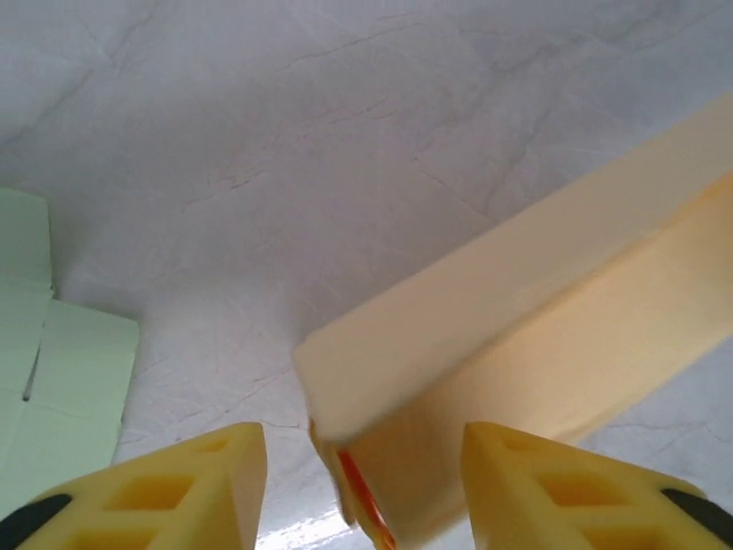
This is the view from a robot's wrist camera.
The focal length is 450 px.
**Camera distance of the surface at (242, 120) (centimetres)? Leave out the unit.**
19.7

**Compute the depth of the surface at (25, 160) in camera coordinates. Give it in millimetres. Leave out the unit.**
181

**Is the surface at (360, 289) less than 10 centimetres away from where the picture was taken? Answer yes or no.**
no

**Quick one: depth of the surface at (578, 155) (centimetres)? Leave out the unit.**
22.4

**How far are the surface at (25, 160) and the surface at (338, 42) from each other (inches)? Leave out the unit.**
5.6

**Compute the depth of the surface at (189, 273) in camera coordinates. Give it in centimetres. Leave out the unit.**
19.0

